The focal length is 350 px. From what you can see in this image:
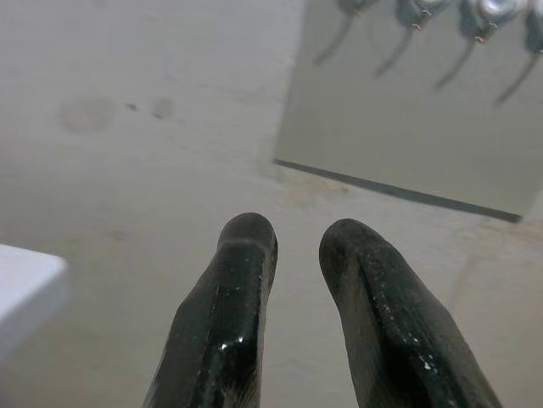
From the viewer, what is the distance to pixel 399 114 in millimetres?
377

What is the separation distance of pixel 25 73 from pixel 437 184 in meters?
0.501

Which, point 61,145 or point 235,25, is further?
point 61,145

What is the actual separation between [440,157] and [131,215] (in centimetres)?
39.2

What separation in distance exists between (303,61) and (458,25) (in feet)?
0.512

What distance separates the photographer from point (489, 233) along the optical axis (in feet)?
1.367

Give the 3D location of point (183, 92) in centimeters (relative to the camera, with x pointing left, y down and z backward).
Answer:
(10.7, -12.7, -39.6)

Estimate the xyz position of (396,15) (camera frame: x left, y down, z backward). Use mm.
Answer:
(-120, -187, -344)

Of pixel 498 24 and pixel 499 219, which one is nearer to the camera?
pixel 498 24

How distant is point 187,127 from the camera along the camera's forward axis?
41.0 centimetres

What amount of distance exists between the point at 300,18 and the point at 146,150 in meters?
0.235

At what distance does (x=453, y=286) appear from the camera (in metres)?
0.445

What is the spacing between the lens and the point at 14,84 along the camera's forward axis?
0.411 metres

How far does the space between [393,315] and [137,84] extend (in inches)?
16.33

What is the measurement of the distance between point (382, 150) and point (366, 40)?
118 mm

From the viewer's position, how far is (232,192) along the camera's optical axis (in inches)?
17.02

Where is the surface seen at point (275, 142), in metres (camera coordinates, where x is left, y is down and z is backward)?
(0.001, -0.071, -0.404)

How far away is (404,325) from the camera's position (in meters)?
0.059

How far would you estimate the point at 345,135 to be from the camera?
392mm

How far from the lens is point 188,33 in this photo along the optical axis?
373 mm
